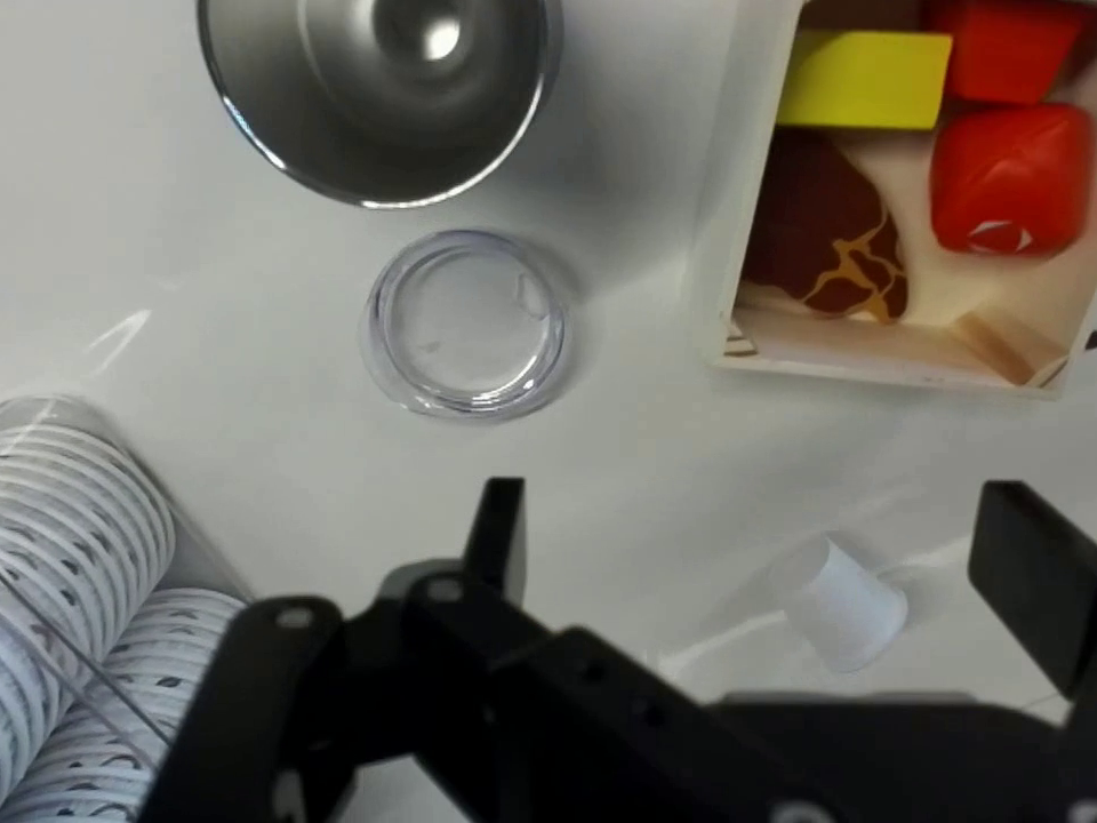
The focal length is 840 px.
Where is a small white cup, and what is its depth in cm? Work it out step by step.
Location: (846, 612)
Edge pixels: (792, 555), (885, 648)
Apparent size = √((885 − 792)² + (648 − 555)²) = 132 px
Physical size ≈ 5.9 cm
Distance from the camera = focal length × physical size ÷ apparent size = 840 × 5.9 ÷ 132 = 37.5 cm
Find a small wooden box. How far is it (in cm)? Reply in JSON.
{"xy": [880, 354], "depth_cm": 31.0}
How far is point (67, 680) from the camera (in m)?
0.28
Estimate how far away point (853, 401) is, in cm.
36.7
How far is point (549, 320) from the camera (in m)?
0.34
